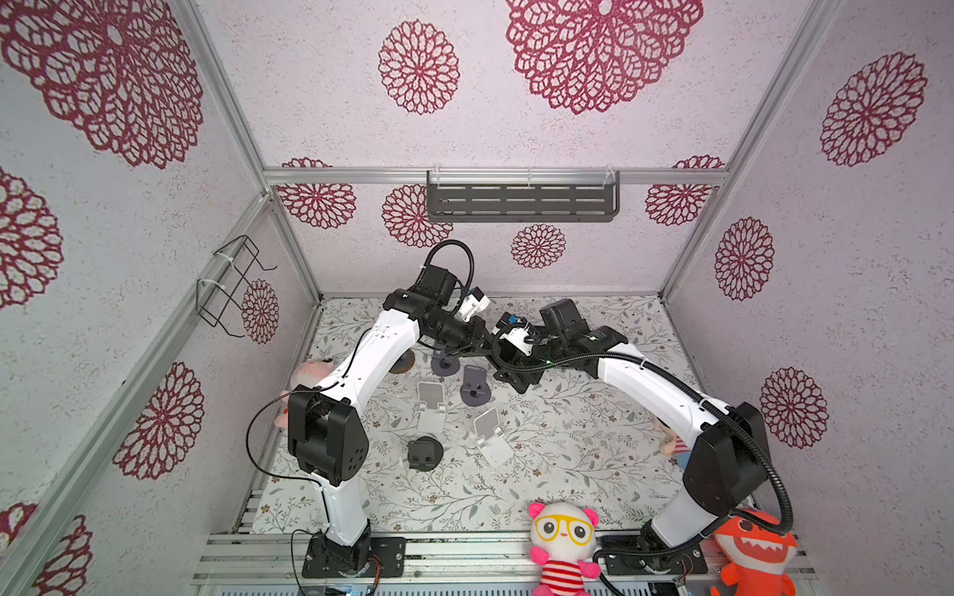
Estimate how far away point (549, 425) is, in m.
0.944
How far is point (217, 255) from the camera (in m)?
0.795
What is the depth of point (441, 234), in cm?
111.1
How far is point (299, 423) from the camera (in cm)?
48.7
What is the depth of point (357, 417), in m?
0.480
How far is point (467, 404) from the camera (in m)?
0.983
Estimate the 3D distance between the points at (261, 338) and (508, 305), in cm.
72.4
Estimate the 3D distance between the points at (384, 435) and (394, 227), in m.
0.589
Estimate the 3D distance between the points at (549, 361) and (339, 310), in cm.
77.1
